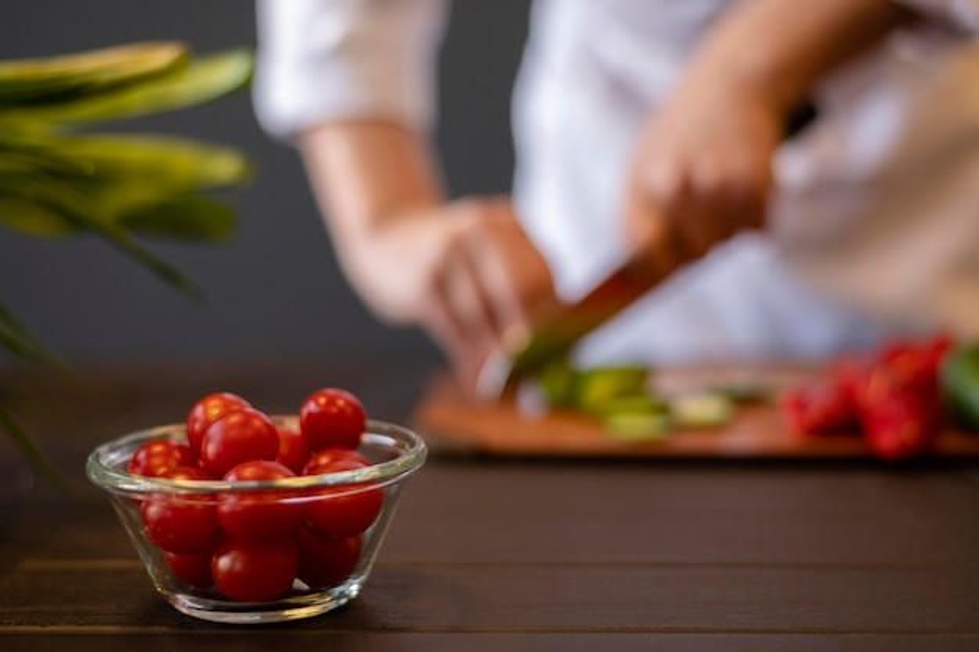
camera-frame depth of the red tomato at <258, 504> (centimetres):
67.3
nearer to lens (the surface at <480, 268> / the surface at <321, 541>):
surface at <321, 541>
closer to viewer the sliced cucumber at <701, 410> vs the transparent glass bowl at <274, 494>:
transparent glass bowl
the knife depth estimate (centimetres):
112.3
